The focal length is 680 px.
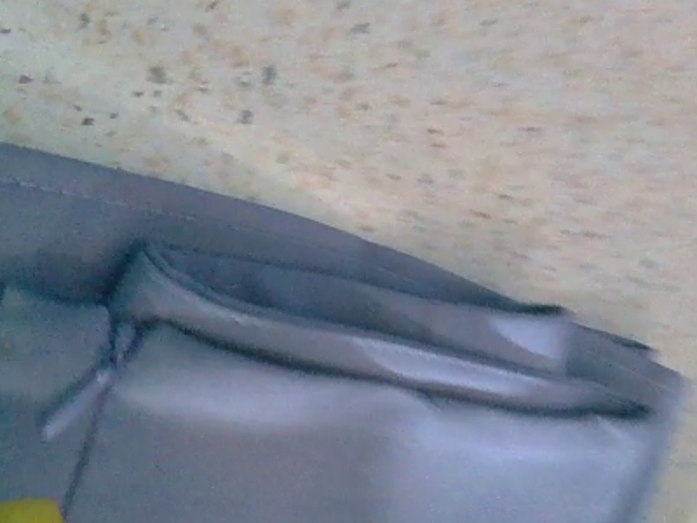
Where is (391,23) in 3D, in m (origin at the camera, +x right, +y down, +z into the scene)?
(0.012, -0.063, 0.183)

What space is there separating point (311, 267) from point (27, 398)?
0.071 meters

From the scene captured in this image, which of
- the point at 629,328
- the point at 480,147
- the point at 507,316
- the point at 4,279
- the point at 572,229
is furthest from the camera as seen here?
the point at 629,328

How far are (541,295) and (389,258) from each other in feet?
0.220

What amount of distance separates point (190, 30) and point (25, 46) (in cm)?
3.4

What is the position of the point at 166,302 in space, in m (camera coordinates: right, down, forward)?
(-0.037, 0.008, 0.139)

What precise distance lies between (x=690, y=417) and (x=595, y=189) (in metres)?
0.128

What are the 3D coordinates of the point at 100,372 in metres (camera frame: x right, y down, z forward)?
(-0.049, 0.022, 0.136)

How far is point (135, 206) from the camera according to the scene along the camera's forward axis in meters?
0.149

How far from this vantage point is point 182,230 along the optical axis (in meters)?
0.156

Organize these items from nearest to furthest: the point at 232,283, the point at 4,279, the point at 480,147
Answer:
the point at 4,279 → the point at 232,283 → the point at 480,147

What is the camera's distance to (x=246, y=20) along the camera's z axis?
16.2cm

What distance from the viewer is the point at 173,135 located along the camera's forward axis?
0.512ft

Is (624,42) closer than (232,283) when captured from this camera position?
No

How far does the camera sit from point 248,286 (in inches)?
6.32

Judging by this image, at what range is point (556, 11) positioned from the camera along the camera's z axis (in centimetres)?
21.5

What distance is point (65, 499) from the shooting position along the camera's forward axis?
0.138m

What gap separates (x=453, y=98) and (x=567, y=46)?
52 millimetres

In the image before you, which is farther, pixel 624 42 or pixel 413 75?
pixel 624 42

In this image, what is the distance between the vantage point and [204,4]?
157 mm

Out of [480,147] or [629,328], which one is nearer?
[480,147]

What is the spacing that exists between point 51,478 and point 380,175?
108 mm

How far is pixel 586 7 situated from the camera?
22.1 centimetres
